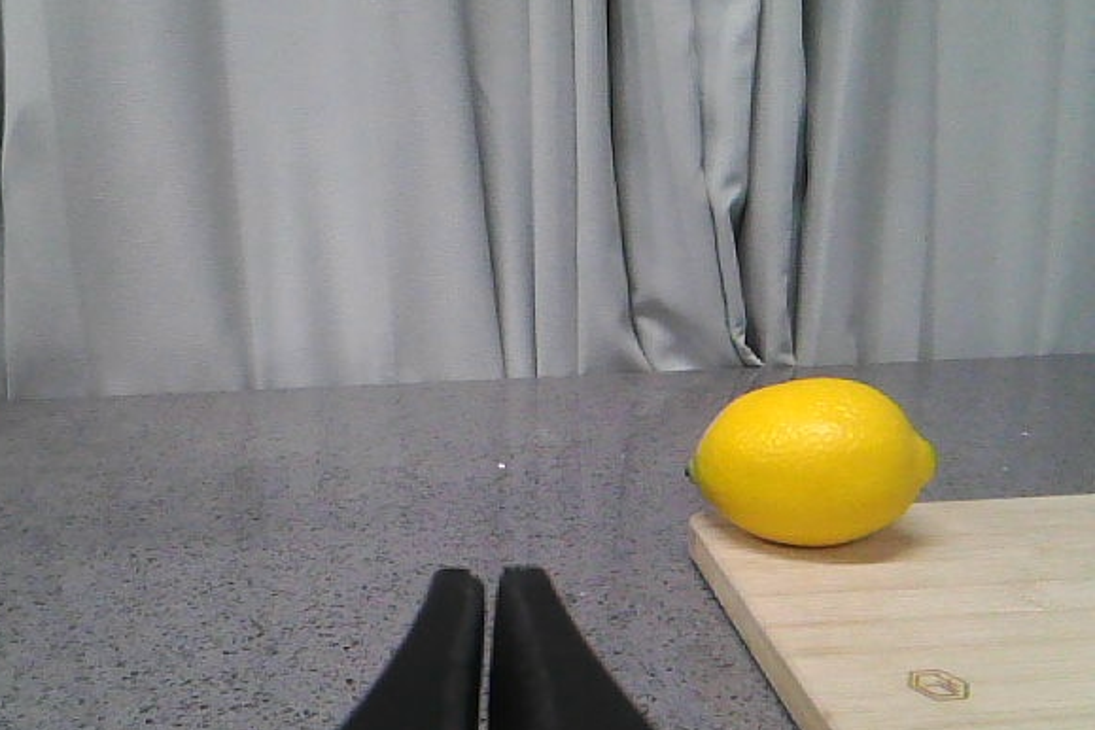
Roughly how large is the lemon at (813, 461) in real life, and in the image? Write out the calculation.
Physical size ≈ 7.5 cm
Endpoints: (744, 531), (882, 393)
Apparent size = √((882 - 744)² + (531 - 393)²) = 195 px
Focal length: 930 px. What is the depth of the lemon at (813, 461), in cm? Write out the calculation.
Distance = focal length · physical size / apparent size = 930 · 7.5 / 195 = 35.8 cm
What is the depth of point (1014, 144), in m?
0.75
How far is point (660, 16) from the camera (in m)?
0.66
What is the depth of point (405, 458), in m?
0.56
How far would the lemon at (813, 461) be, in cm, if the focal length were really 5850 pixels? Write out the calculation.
Distance = focal length · physical size / apparent size = 5850 · 7.5 / 195 = 225.0 cm
